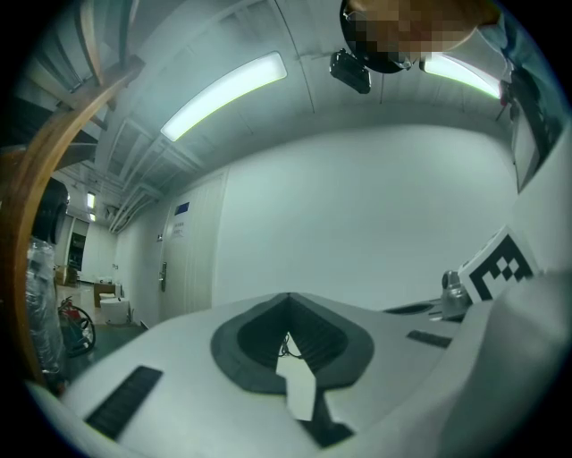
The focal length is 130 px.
depth from camera for the spot at [363, 294]
Report lengths in centimetres. Answer: about 58.8 centimetres
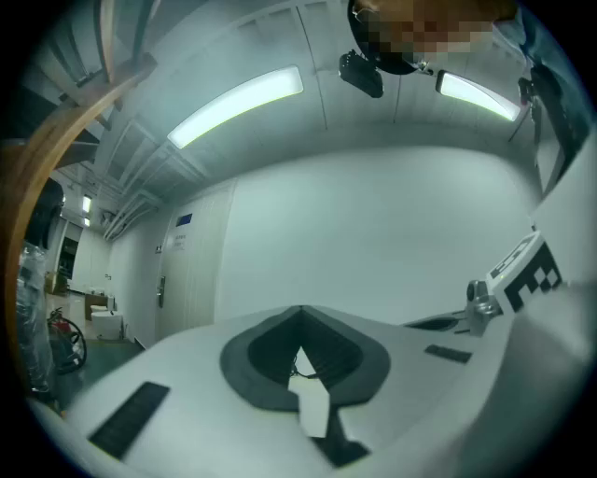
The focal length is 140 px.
depth from camera for the spot at [327, 240]
Report lengths in centimetres. Answer: about 80.6 centimetres
